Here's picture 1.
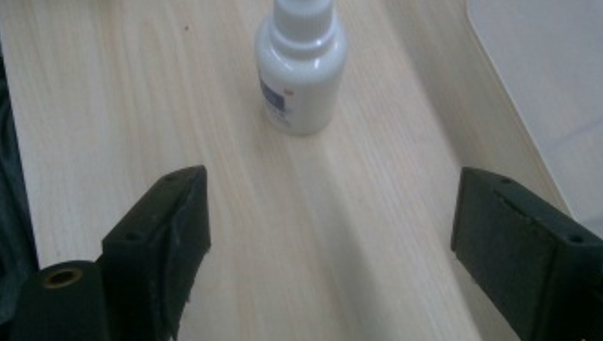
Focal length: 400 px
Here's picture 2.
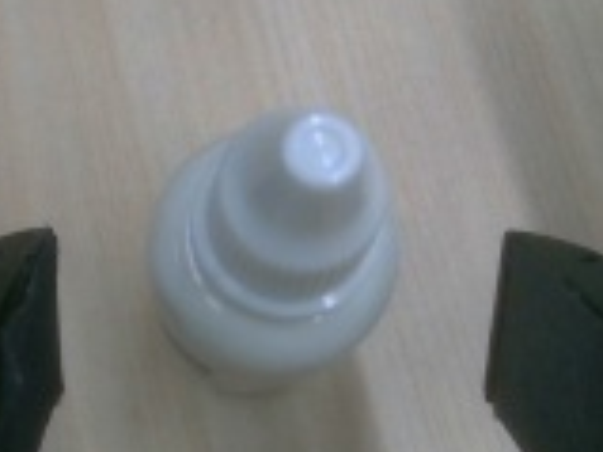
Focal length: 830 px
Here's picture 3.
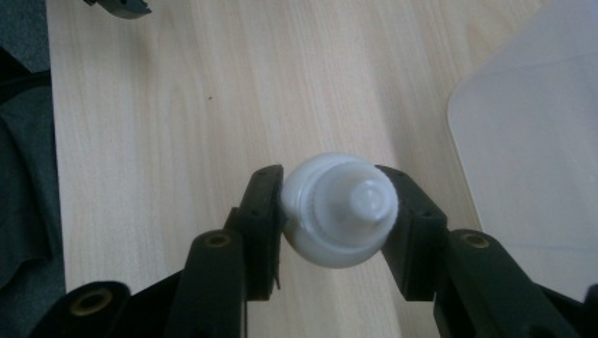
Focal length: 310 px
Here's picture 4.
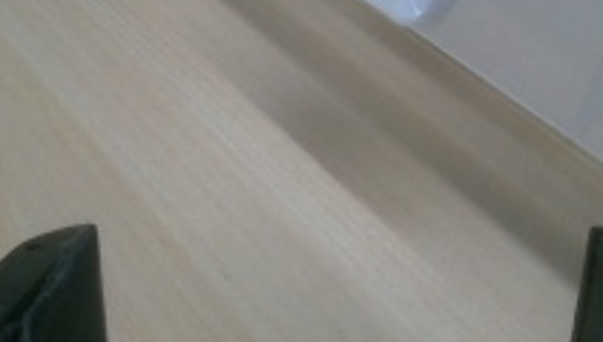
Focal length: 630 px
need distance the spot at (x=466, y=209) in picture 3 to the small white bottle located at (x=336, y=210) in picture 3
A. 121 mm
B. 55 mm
A
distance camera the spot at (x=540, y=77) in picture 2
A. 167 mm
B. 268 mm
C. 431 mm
A
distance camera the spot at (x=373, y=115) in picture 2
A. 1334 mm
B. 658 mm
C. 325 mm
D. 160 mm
D
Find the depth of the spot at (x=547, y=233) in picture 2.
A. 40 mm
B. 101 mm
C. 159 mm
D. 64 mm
C
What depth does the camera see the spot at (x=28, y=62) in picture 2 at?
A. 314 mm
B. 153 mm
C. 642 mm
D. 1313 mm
B
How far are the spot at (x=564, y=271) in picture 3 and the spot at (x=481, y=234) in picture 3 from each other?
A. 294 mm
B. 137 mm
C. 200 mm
B
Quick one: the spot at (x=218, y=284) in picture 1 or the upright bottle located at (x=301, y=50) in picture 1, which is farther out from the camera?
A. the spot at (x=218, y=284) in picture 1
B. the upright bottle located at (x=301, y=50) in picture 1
A
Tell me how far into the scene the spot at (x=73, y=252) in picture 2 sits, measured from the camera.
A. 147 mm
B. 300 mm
A
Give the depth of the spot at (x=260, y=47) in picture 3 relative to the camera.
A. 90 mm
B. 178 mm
B
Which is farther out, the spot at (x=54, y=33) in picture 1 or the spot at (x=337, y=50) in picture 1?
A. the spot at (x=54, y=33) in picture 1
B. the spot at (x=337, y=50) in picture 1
A
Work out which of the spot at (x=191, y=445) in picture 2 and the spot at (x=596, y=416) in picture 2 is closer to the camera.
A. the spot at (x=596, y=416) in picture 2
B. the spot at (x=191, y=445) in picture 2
A
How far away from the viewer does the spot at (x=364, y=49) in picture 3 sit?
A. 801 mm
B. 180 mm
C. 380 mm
B
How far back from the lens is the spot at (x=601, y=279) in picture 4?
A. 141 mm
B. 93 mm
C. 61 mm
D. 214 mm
B
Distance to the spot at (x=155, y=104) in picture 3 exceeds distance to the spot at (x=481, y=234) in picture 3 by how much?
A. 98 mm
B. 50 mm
A
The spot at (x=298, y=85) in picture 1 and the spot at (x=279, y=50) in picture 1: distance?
13 mm.
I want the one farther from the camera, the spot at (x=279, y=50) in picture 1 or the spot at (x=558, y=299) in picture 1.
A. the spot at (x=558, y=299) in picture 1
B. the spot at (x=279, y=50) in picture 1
B
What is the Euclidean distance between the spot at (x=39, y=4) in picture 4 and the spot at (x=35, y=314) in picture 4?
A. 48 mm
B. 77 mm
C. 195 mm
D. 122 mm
C
